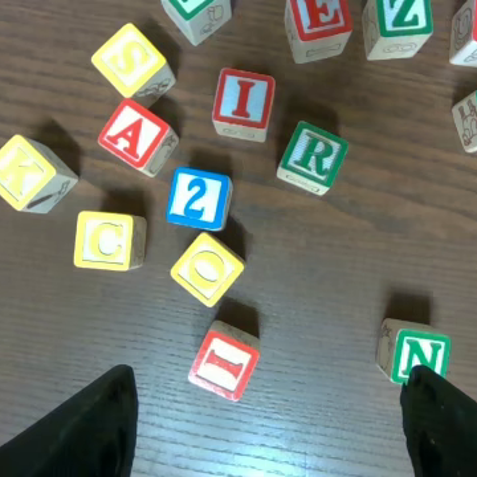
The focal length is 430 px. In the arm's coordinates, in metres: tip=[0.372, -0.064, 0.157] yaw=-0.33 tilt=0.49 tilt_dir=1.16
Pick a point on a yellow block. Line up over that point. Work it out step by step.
Yellow block: at (129, 60)
Spot straight below the gripper: (252, 303)
Error right in the image: about -0.068 m
Error up in the image: about 0.132 m
Image right, in the arm's axes = (cos(yaw), sin(yaw)) = (cos(-0.33), sin(-0.33)) = (0.946, -0.324)
Image up, in the arm's axes = (-sin(yaw), cos(yaw)) = (0.324, 0.946)
Move = error right * image right + error up * image up = -0.068 * (0.946, -0.324) + 0.132 * (0.324, 0.946) = (-0.022, 0.147) m
Goal = tip + move = (0.372, -0.064) + (-0.022, 0.147) = (0.350, 0.083) m
Distance to move = sqrt((-0.022)^2 + 0.147^2) = 0.149 m
Lined up before moving (within 0.02 m)? 0.149 >= 0.02, so no
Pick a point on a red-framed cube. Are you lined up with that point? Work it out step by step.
Red-framed cube: at (138, 138)
Spot straight below the gripper: (252, 303)
Error right in the image: about -0.063 m
Error up in the image: about 0.091 m
Image right, in the arm's axes = (cos(yaw), sin(yaw)) = (cos(-0.33), sin(-0.33)) = (0.946, -0.324)
Image up, in the arm's axes = (-sin(yaw), cos(yaw)) = (0.324, 0.946)
Move = error right * image right + error up * image up = -0.063 * (0.946, -0.324) + 0.091 * (0.324, 0.946) = (-0.030, 0.106) m
Goal = tip + move = (0.372, -0.064) + (-0.030, 0.106) = (0.342, 0.042) m
Distance to move = sqrt((-0.030)^2 + 0.106^2) = 0.110 m
Lined up (within 0.02 m)? 0.110 >= 0.02, so no
